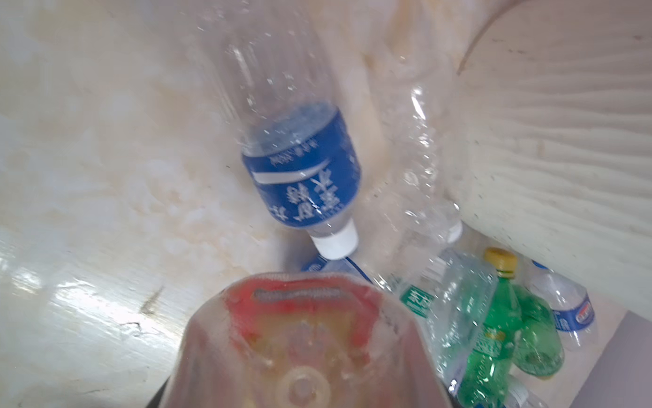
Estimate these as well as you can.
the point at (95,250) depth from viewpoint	17.6 centimetres
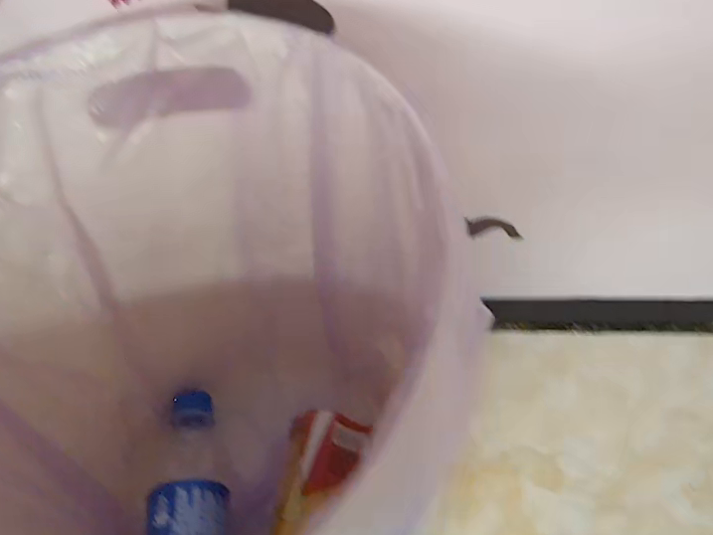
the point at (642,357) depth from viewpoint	50.3 centimetres
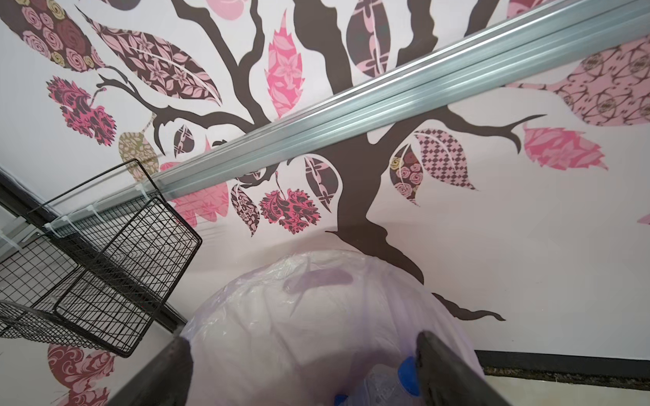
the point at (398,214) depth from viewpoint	33.1 centimetres
